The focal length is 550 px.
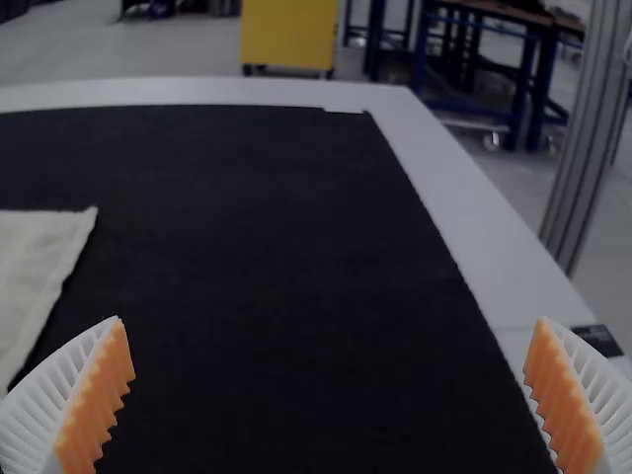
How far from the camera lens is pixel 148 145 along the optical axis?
71.1cm

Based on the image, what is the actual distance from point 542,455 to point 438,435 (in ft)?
0.244

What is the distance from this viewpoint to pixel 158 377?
34.5cm

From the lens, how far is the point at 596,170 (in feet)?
2.948

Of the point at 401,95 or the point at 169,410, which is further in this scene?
the point at 401,95

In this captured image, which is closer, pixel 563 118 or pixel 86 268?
pixel 86 268

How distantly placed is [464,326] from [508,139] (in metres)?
3.090

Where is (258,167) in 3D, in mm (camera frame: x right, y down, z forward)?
(-81, -101, 669)

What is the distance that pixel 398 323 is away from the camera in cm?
42.4

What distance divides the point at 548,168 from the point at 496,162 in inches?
14.88

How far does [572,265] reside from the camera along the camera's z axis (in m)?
0.980

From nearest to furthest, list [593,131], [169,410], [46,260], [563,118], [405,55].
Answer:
[169,410] < [46,260] < [593,131] < [563,118] < [405,55]

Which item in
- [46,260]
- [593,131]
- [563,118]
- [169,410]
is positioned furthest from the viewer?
[563,118]

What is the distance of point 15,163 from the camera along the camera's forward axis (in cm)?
63.2

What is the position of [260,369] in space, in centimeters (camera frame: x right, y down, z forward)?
(-4.3, 8.3, 36.5)

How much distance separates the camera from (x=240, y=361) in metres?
0.370

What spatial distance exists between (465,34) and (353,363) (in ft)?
13.511

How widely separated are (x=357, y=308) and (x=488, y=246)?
19.2cm

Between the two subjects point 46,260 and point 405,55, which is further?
point 405,55

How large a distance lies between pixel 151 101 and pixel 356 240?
0.575 meters

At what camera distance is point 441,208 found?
619 millimetres

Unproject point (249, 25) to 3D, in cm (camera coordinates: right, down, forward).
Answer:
(-50.2, -151.3, 337.2)

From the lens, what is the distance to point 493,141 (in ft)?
10.589
